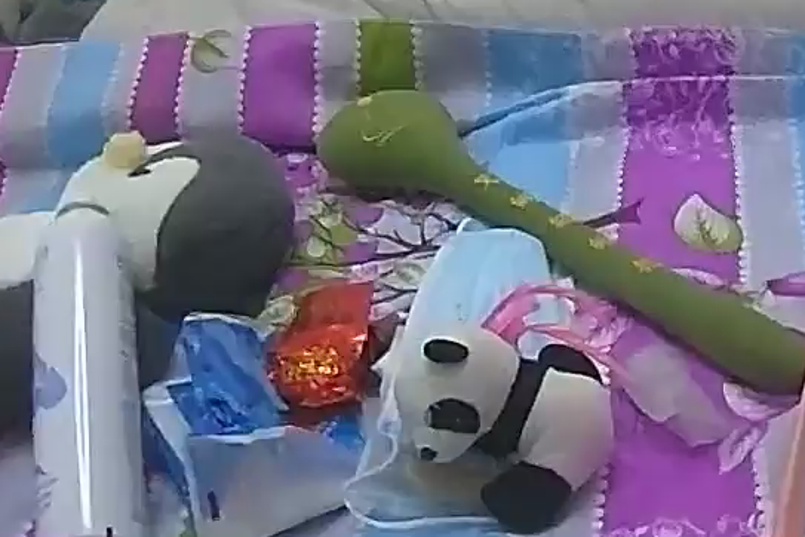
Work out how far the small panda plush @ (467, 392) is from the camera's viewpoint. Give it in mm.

481 mm

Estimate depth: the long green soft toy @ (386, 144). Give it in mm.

763 mm

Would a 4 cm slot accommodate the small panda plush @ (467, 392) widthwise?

No

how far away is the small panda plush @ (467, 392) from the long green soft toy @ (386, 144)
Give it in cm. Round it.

33 cm

